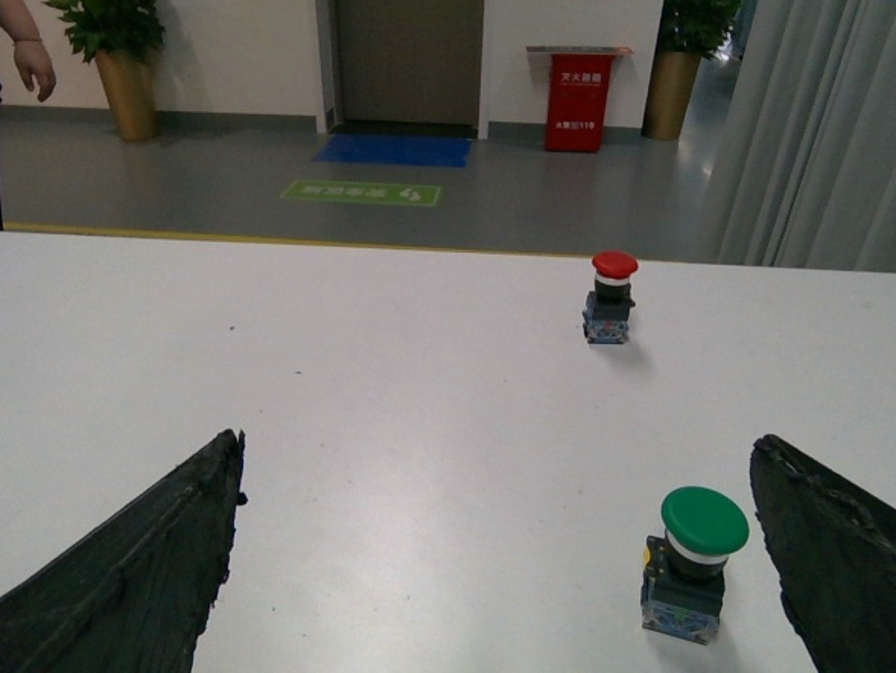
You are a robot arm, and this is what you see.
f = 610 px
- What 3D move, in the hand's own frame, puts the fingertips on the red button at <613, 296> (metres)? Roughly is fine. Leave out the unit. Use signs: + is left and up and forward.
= (-0.14, -0.17, 0.37)
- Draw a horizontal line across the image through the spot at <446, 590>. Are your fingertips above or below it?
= Above.
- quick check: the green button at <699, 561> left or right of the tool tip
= right
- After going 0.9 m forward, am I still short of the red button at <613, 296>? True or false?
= False.
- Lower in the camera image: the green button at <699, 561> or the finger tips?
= The green button at <699, 561>.
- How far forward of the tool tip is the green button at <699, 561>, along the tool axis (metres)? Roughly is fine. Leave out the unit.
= 0.09
